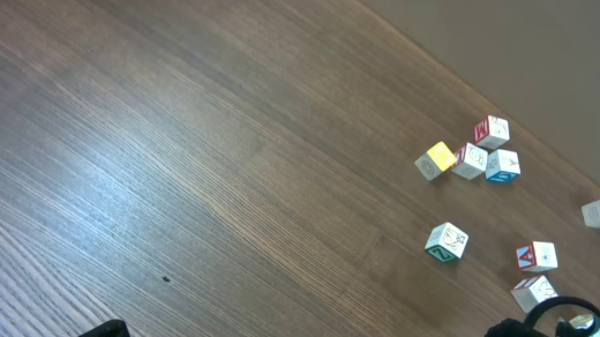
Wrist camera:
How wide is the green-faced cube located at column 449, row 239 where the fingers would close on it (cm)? Approximately 3.9 cm.
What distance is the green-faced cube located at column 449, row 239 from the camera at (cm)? Estimated at 40.4 cm.
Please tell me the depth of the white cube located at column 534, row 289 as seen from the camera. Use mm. Roughly 414 mm from the viewpoint.
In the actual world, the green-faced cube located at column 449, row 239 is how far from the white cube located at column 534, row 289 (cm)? ~11.5 cm
